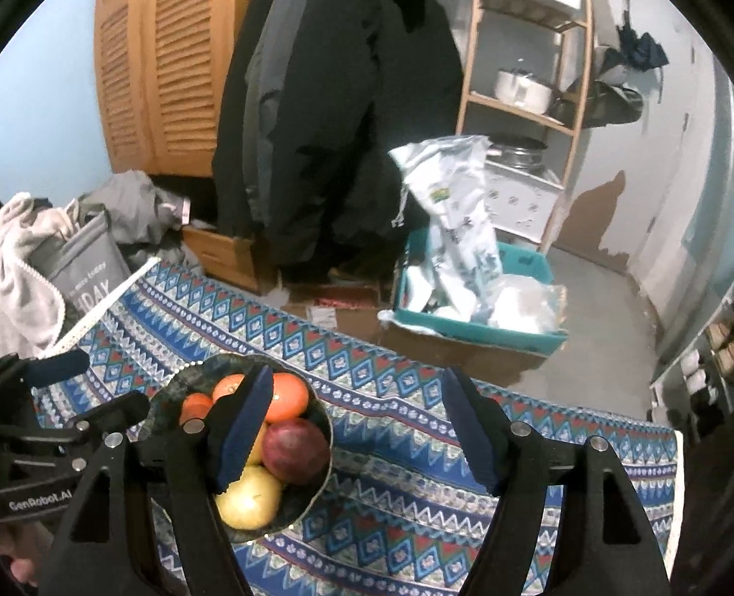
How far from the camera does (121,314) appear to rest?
0.397 metres

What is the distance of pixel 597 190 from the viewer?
1.130m

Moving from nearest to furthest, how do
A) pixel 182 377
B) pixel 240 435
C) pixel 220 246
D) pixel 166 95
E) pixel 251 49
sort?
pixel 240 435, pixel 182 377, pixel 251 49, pixel 166 95, pixel 220 246

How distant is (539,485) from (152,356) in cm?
51.2

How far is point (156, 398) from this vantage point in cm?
29.1

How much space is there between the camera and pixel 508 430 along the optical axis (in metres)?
0.070

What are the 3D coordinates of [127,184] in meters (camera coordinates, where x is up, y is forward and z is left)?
(0.343, 0.628, 0.724)

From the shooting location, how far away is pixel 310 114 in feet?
1.405

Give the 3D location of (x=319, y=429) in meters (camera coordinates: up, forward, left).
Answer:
(-0.134, 0.277, 0.047)

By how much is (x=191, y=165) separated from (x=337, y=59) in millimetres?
544

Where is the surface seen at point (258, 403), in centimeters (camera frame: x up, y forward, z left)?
(-3.7, 9.5, 3.8)

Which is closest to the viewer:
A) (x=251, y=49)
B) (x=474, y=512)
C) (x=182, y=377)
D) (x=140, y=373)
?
(x=474, y=512)

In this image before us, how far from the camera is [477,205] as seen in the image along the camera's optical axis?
1.887 ft

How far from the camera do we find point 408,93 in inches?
18.13

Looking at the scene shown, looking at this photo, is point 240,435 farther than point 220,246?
No

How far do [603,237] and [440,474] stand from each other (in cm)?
169.1

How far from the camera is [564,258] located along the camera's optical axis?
1.351 meters

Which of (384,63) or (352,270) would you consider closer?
(384,63)

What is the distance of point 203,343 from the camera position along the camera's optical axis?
41.1 centimetres

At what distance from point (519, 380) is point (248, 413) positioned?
0.921 meters

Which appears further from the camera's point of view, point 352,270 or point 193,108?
point 352,270

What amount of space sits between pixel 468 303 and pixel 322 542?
0.472m

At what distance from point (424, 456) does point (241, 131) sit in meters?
0.649
